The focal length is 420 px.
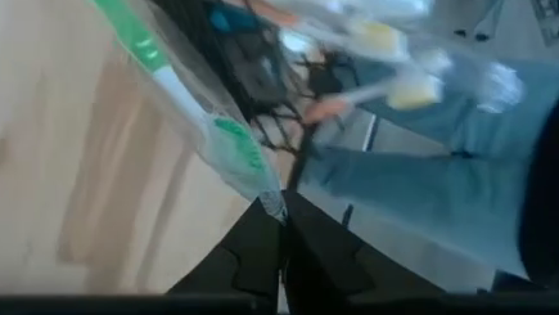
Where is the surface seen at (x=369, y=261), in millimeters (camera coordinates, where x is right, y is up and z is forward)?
(14, -17, 70)

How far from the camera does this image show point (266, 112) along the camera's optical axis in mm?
312

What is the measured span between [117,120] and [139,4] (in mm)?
88

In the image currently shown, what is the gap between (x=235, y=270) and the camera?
0.065 m

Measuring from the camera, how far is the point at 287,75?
0.288m

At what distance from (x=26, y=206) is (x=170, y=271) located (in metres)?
0.139

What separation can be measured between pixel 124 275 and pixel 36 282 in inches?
2.64

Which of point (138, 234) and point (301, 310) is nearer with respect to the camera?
point (301, 310)

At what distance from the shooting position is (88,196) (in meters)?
0.294

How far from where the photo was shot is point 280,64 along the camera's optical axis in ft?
0.924

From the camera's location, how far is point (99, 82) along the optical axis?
11.18 inches

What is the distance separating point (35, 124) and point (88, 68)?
51mm

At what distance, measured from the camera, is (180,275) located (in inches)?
14.59

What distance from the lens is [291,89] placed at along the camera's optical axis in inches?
11.64

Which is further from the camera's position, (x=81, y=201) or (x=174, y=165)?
(x=174, y=165)

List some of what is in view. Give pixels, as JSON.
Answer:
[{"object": "green-and-white toothbrush", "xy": [156, 64]}]

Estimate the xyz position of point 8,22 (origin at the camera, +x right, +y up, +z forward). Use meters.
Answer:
(-0.166, 0.082, 0.235)
